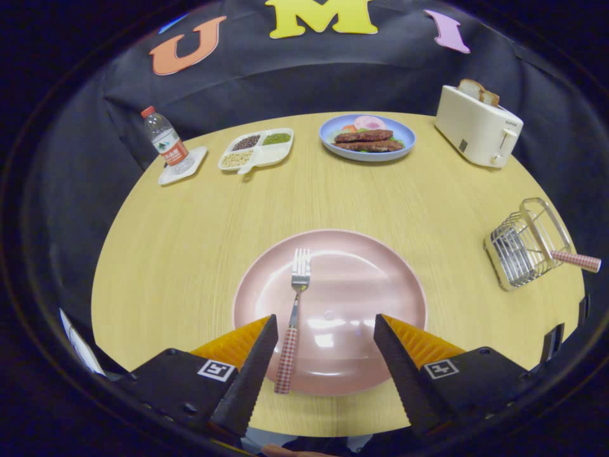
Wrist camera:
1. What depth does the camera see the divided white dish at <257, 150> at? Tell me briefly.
About 15.7 inches.
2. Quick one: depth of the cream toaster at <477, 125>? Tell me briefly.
The camera is 9.4 inches from the cream toaster at <477, 125>.
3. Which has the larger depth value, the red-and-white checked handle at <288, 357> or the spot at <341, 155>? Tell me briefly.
the spot at <341, 155>
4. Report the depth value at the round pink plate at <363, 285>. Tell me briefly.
It's roughly 8.5 inches from the lens.
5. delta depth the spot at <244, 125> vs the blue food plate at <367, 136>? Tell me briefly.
Just about 7.9 inches.
